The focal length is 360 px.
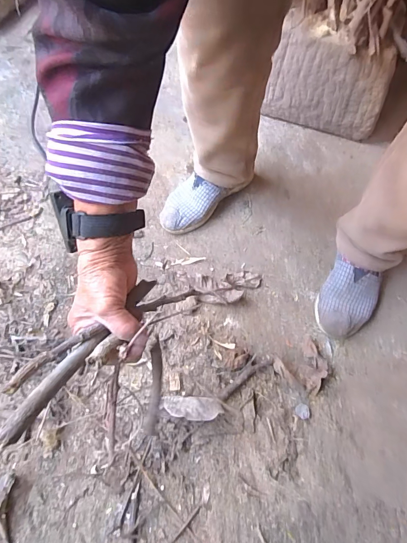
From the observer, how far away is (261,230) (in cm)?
71.4

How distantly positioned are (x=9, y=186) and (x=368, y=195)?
0.697 m

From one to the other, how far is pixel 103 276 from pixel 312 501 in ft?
1.288

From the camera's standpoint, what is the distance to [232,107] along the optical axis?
52.8 centimetres

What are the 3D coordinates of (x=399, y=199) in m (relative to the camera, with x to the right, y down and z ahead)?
(0.284, -0.105, 0.512)

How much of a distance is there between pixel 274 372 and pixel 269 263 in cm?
20.5

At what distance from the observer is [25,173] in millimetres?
774

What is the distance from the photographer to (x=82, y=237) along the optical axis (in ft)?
1.178

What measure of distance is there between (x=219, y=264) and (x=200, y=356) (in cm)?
17.9

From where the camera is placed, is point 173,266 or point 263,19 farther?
point 173,266

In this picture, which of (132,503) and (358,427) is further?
(358,427)

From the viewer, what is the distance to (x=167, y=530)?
46.2 cm

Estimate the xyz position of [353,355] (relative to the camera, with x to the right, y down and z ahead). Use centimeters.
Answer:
(24.5, 13.6, 58.8)

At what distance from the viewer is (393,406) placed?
1.793 feet

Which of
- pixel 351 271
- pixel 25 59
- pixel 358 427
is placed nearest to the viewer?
pixel 358 427

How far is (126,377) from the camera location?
0.559m

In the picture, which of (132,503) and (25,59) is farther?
(25,59)

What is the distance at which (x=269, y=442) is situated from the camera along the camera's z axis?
507mm

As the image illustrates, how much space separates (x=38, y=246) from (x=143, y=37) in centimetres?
50.2

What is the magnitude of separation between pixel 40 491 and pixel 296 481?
1.102ft

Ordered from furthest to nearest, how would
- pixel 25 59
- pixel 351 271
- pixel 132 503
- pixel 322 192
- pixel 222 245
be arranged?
1. pixel 25 59
2. pixel 322 192
3. pixel 222 245
4. pixel 351 271
5. pixel 132 503

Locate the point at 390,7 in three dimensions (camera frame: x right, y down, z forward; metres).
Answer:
(0.384, -0.541, 0.708)

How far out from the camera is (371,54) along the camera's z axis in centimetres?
69.1
